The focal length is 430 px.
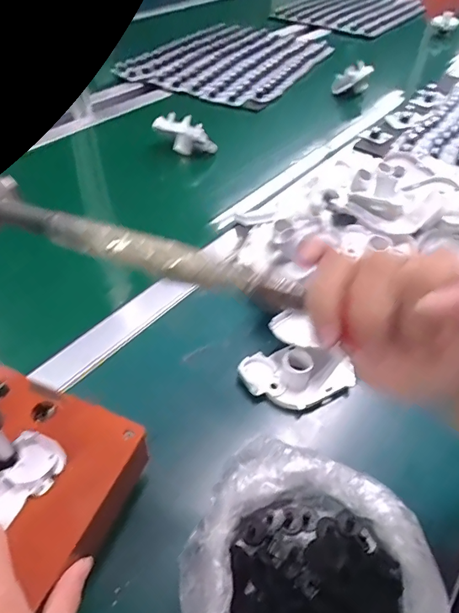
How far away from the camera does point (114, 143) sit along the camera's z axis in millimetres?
905

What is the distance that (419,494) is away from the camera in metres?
0.384

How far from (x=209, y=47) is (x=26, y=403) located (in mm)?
948

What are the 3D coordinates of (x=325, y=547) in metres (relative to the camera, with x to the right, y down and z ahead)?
(0.072, 0.180, 0.325)

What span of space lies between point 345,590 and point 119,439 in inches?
7.47

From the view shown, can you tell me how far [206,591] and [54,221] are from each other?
9.77 inches

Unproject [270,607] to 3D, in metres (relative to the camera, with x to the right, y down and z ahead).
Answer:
(0.028, 0.202, 0.292)

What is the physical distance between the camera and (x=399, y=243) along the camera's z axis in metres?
0.504

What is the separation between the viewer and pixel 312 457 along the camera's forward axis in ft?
1.149

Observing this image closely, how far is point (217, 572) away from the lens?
288mm

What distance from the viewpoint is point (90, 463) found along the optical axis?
300 mm

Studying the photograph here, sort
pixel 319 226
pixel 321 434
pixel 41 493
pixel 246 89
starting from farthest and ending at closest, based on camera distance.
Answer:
1. pixel 246 89
2. pixel 319 226
3. pixel 321 434
4. pixel 41 493

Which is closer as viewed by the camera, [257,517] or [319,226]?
[257,517]

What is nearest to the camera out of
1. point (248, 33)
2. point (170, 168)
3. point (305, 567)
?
point (305, 567)

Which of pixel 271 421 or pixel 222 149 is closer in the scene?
pixel 271 421

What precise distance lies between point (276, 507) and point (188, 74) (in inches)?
33.79

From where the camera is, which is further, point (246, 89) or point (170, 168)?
point (170, 168)

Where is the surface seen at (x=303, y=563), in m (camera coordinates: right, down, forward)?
(0.054, 0.187, 0.318)

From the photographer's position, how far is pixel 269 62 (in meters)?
0.968

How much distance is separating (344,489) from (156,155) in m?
0.794

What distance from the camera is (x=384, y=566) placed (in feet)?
1.021

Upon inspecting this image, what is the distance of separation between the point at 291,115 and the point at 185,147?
320 mm

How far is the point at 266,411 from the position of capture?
1.389ft
